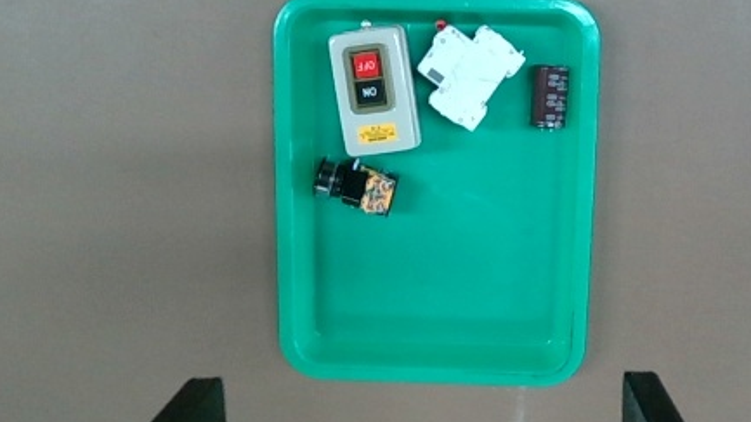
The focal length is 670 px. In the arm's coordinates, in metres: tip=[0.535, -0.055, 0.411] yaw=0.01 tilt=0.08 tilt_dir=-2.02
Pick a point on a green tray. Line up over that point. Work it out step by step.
Green tray: pixel (458, 289)
Where the gripper would land: (476, 125)
Error right in the picture ~ -0.019 m
Error up in the picture ~ -0.146 m
Picture right, in the arm's axes = (cos(yaw), sin(yaw)) = (cos(0.01), sin(0.01)) = (1.000, 0.010)
Picture up, in the arm's axes = (-sin(yaw), cos(yaw)) = (-0.010, 1.000)
Move = error right * picture right + error up * picture up = -0.019 * (1.000, 0.010) + (-0.146) * (-0.010, 1.000) = (-0.018, -0.146) m
Target = tip + move = (0.535, -0.055) + (-0.018, -0.146) = (0.517, -0.201) m
Length of the move = sqrt((-0.018)**2 + (-0.146)**2) = 0.147 m
Lined up before moving (within 0.02 m)? 0.147 >= 0.02, so no
